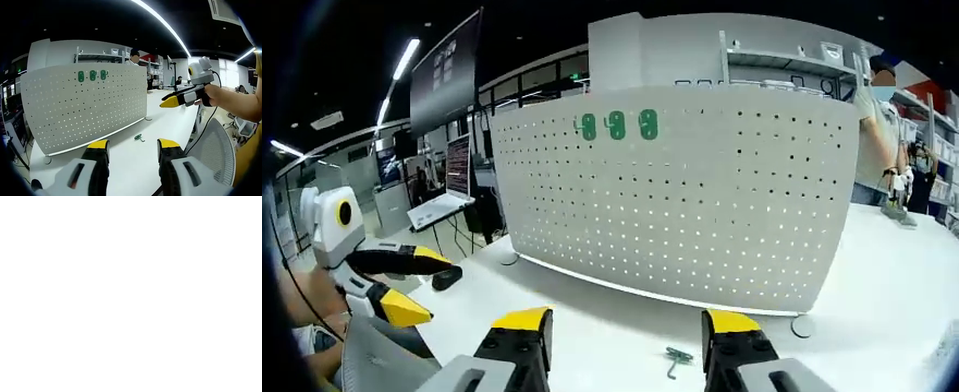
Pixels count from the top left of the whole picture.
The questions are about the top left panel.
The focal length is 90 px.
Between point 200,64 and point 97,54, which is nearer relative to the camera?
point 200,64

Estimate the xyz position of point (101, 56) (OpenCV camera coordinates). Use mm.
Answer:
(-952, -1318, 2277)

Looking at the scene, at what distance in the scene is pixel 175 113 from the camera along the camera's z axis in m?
0.68

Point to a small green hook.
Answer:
(139, 138)

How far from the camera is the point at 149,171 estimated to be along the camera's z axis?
8.46 inches

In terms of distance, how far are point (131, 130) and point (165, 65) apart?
5.69 metres

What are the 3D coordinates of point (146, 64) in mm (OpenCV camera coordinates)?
(669, -1771, 4080)

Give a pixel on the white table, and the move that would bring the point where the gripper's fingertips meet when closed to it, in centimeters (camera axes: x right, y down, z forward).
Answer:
(172, 113), offset (34.5, 6.3, 56.6)

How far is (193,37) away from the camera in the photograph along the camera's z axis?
2.19 meters

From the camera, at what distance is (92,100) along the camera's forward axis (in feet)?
1.12

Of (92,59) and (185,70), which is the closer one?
(92,59)

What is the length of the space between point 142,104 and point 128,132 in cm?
22.3

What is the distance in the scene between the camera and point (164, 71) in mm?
5227

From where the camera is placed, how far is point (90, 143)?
35.1 centimetres

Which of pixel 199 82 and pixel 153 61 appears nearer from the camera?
pixel 199 82

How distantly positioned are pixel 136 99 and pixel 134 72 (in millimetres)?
163

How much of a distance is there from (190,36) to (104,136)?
160.70 inches

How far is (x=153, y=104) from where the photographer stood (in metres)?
0.97

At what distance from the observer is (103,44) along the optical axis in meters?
2.66

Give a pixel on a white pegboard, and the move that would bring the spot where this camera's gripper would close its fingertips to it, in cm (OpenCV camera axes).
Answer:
(81,108), offset (-20.7, -1.5, 18.9)
